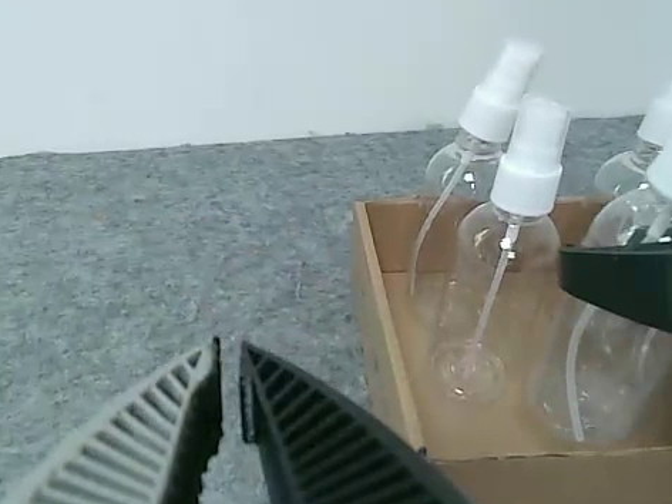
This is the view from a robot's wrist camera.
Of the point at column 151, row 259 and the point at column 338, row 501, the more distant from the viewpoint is the point at column 151, row 259.
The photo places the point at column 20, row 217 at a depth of 0.440 meters.
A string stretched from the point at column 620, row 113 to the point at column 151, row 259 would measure 0.435 meters.
